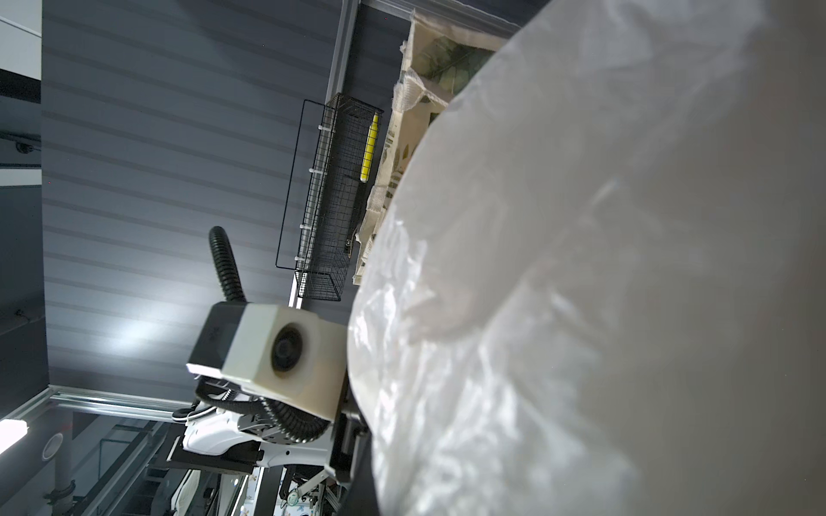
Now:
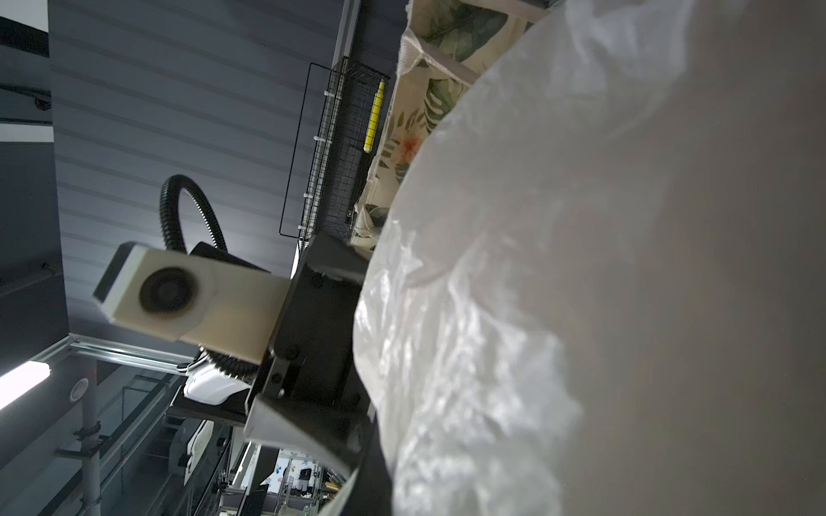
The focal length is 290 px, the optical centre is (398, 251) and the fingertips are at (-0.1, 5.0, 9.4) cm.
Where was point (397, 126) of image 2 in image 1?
[402, 158]
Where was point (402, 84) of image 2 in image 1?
[406, 119]
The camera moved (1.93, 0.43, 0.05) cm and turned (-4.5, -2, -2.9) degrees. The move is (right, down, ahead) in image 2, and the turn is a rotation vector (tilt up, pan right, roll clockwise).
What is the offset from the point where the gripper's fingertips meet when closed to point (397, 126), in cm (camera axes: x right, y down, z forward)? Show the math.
In image 1: (402, 158)
Lens distortion: small
Without the rotation = (402, 158) rotated by (4.5, 2, 2.9) degrees = (418, 133)
Parallax in x = 418 - 397 = 21 px
Pixels from centre = 418 - 398 = 20 px
Depth = (focal length * move right - pixels from centre * move ahead) / parallax = (290 * 1.93 - 20 * 0.05) / 21 = (559.7 - 1) / 21 = 558.7 / 21 = 26.6 cm
Right of the camera: about -0.1 cm
Down from the camera: about -10.8 cm
Offset = (right, down, depth) - fingertips = (-0.1, -10.8, 26.6) - (-0.1, 5.0, 9.4) = (0.0, -15.8, 17.2) cm
Between the fingers? no
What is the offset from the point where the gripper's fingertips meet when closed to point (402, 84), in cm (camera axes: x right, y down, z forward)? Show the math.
In image 1: (406, 119)
Lens distortion: small
Without the rotation = (406, 119) rotated by (4.5, 2, 2.9) degrees = (424, 91)
Parallax in x = 424 - 402 = 22 px
Pixels from centre = 424 - 398 = 26 px
Depth = (focal length * move right - pixels from centre * move ahead) / parallax = (290 * 1.93 - 26 * 0.05) / 22 = (559.7 - 1.3) / 22 = 558.4 / 22 = 25.4 cm
Right of the camera: about 0.4 cm
Down from the camera: about -13.7 cm
Offset = (right, down, depth) - fingertips = (0.4, -13.7, 25.4) - (-0.1, 5.0, 9.4) = (0.5, -18.7, 16.0) cm
Between the fingers? no
